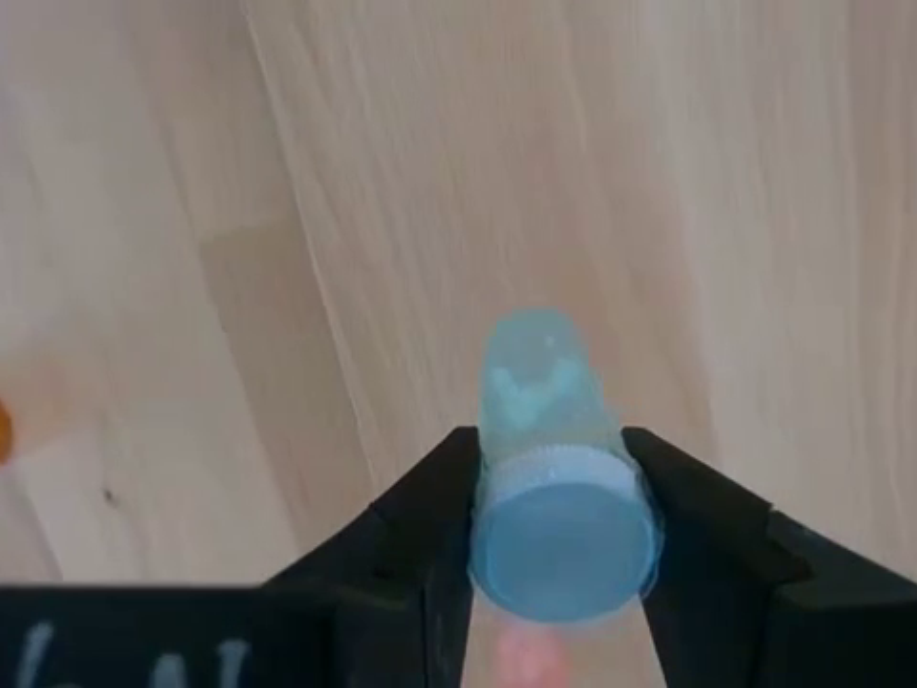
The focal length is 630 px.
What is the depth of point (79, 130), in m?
0.218
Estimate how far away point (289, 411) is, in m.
0.240
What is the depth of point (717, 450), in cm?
20.0
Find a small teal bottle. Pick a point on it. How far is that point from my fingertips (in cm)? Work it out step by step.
Where the fingertips would meet: pixel (556, 446), depth: about 10.9 cm
Small teal bottle: pixel (566, 537), depth: about 8.4 cm
Ahead = object depth - fingertip depth = 8.4 - 10.9 = -2.5 cm
Right of the fingertips: about -0.1 cm
Down from the fingertips: about 0.8 cm
Straight-line distance = sqrt(ahead^2 + right^2 + down^2) = sqrt((-2.5)^2 + (-0.1)^2 + 0.8^2) = 2.6 cm
